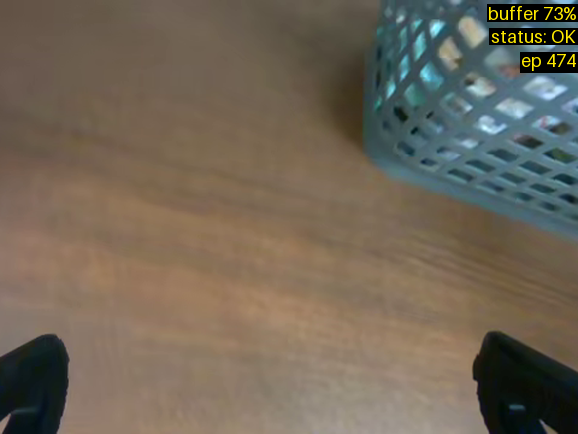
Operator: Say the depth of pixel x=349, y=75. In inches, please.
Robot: 17.6 inches
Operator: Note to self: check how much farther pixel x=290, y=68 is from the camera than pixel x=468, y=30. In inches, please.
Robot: 6.1 inches
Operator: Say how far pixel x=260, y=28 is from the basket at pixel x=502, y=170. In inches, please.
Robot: 11.2 inches
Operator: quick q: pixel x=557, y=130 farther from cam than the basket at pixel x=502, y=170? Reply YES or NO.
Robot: NO
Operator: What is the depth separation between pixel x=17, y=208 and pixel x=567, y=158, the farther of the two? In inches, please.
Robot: 2.1 inches
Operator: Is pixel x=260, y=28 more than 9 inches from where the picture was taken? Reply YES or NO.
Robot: YES
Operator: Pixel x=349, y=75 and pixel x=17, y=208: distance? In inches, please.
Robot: 13.8 inches
